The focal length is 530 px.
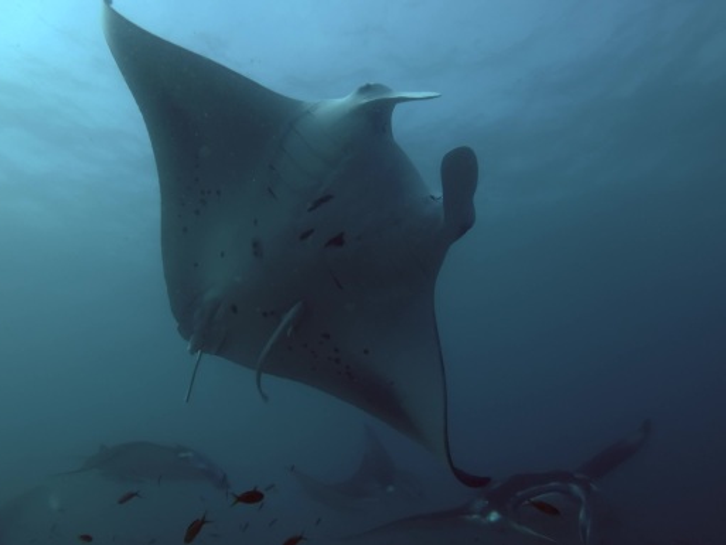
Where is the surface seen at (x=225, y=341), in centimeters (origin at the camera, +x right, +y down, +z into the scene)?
(-103, 52, 386)

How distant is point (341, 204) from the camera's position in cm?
335

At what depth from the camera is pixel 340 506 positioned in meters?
14.6

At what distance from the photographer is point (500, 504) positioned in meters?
7.77

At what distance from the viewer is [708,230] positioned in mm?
44984

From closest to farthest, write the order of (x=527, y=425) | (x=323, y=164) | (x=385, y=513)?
(x=323, y=164), (x=385, y=513), (x=527, y=425)

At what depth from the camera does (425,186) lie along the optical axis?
142 inches

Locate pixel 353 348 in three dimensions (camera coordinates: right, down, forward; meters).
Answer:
(-0.08, 0.55, 3.77)

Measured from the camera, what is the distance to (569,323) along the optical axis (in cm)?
7274

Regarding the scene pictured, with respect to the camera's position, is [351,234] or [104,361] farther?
[104,361]

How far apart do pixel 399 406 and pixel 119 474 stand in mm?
10796

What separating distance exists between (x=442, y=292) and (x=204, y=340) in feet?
149

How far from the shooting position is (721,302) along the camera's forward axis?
7883 centimetres

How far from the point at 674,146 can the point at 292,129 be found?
27459mm

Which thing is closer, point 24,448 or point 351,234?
point 351,234

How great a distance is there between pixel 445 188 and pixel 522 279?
157 ft

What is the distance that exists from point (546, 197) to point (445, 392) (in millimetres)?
27596

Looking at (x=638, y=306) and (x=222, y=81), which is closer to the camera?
(x=222, y=81)

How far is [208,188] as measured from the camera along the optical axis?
368 centimetres

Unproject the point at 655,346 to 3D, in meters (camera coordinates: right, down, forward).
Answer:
(38.34, 9.67, 72.12)

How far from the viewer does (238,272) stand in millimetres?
3641

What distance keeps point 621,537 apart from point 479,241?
80.0 ft

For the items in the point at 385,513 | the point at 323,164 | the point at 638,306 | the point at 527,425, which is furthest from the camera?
the point at 638,306
